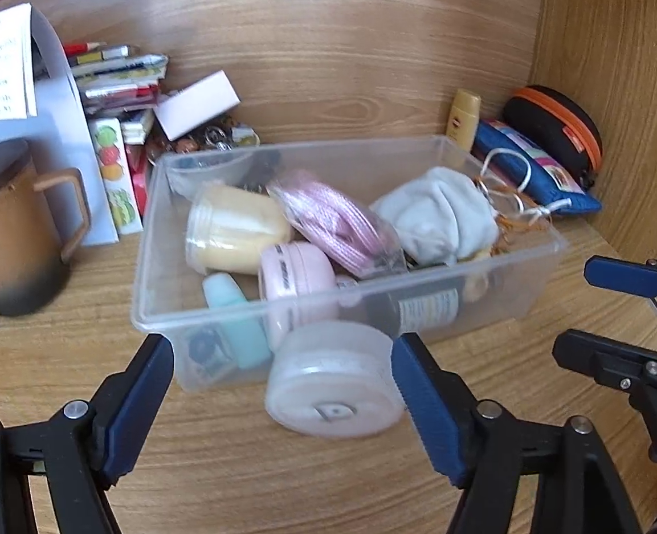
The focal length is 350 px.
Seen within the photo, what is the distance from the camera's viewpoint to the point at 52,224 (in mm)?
203

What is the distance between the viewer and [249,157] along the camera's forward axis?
0.837 feet

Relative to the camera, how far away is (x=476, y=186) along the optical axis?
0.851 ft

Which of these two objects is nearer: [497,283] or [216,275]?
[497,283]

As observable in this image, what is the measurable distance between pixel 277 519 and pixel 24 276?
0.741 ft

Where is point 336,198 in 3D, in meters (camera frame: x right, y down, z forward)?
(0.005, -0.037, 0.187)

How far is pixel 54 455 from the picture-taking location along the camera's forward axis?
1.88 inches

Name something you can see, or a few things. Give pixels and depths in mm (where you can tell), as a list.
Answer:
- white pouch (437, 212): 238 mm
- pink case (294, 271): 174 mm
- yellow jar (232, 232): 211 mm
- clear bin (535, 257)
- pink cord (335, 221)
- round lid (335, 379): 135 mm

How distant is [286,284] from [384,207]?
13.4 centimetres

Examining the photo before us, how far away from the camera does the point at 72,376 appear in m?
0.171

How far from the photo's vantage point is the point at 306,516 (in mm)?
140

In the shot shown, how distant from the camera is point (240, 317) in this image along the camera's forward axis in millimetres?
141

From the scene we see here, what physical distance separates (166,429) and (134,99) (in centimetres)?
23.2

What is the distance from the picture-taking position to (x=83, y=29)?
0.725 feet

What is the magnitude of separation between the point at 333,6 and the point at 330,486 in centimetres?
41.2

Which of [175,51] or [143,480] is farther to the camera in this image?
[175,51]

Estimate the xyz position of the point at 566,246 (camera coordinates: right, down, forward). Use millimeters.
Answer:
(161, -11, 195)

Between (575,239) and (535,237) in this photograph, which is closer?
(535,237)
